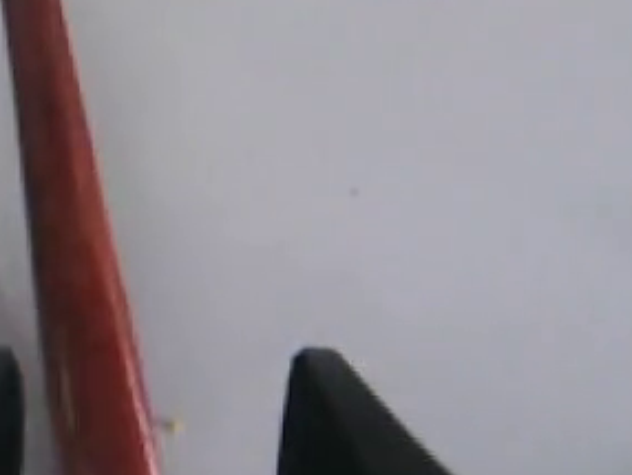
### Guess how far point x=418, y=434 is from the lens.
18.2 cm

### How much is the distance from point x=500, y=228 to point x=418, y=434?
3.5 cm

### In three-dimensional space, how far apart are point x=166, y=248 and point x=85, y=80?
2.9 cm

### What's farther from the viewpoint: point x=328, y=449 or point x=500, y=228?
point x=500, y=228

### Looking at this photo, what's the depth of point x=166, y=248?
16.8 cm

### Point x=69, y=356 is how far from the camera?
16.3 cm

